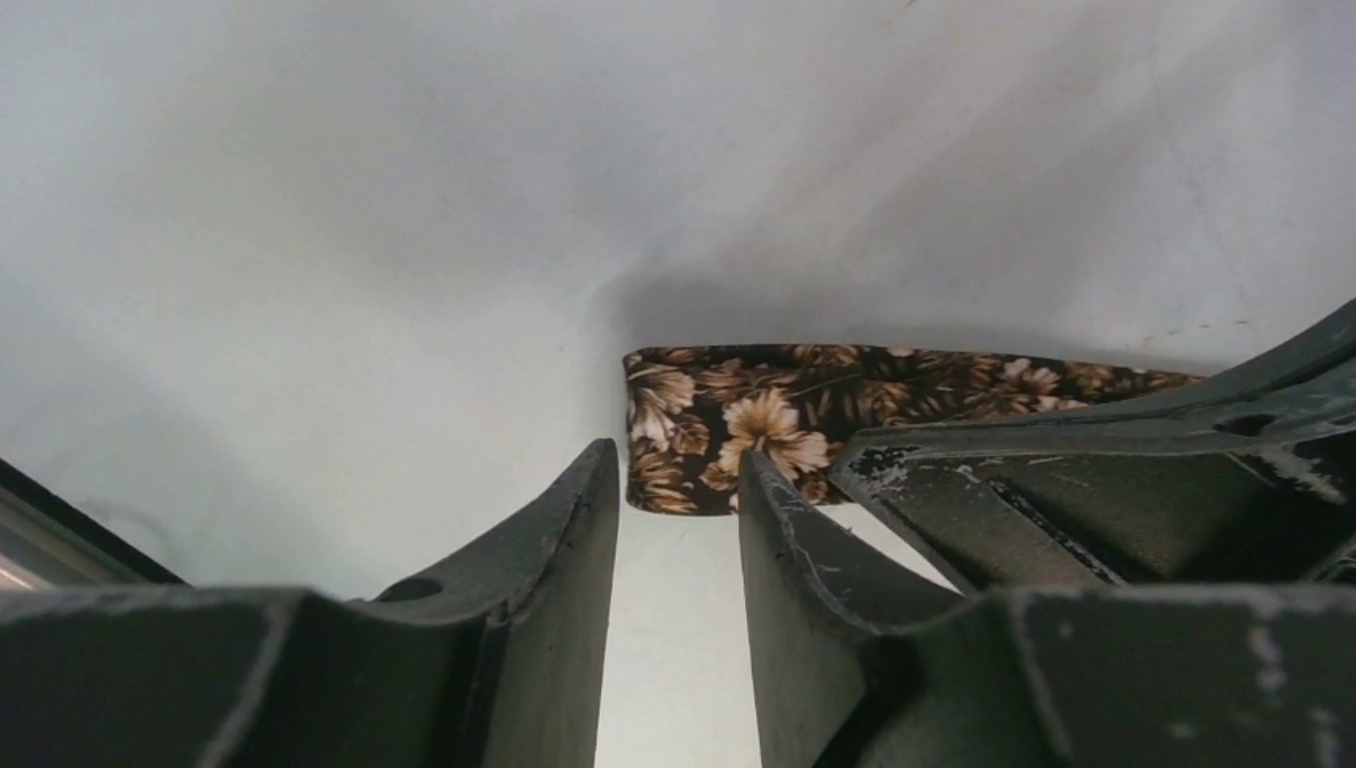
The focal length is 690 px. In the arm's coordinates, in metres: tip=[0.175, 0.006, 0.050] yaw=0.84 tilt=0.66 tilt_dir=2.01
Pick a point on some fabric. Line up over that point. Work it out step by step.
Fabric: pixel (774, 399)
Spot straight below the gripper: (639, 424)
Offset right in the picture ≈ 0.035 m
Offset up in the picture ≈ 0.006 m
Picture right, in the arm's axes = (cos(yaw), sin(yaw)) = (cos(0.84), sin(0.84)) = (0.667, 0.745)
Picture up, in the arm's axes = (-sin(yaw), cos(yaw)) = (-0.745, 0.667)
Move = offset right × picture right + offset up × picture up = 0.035 × (0.667, 0.745) + 0.006 × (-0.745, 0.667) = (0.019, 0.030) m
Goal = tip + move = (0.175, 0.006) + (0.019, 0.030) = (0.194, 0.036) m
Length of the move = √(0.019² + 0.030²) = 0.036 m
Lined up before the move (within 0.02 m)? 0.036 ≥ 0.02, so no
